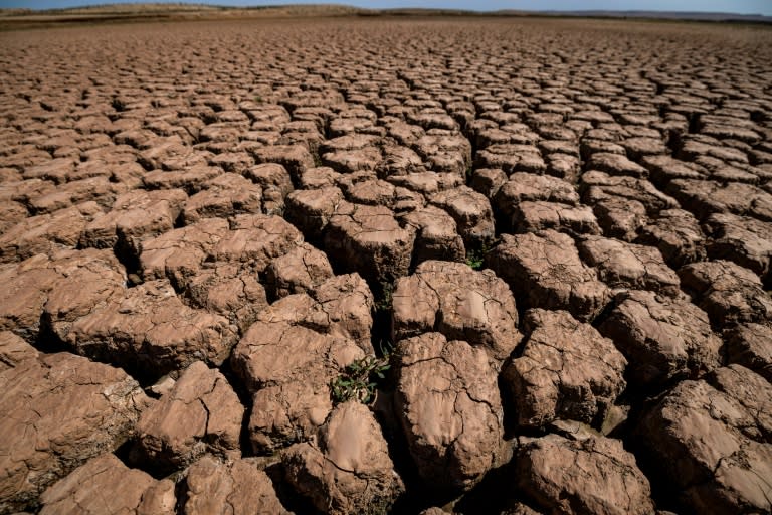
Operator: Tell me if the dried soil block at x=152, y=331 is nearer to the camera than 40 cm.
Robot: Nope.
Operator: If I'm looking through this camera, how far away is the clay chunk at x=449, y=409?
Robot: 66.5 cm.
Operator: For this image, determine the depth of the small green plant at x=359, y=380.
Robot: 74.7 cm.
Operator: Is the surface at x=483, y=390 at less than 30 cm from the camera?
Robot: Nope.
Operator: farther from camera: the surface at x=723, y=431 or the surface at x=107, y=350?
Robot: The surface at x=107, y=350.
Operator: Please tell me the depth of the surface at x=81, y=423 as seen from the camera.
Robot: 65.4 cm.
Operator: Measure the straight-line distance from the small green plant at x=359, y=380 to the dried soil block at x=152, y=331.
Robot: 40.2 cm.
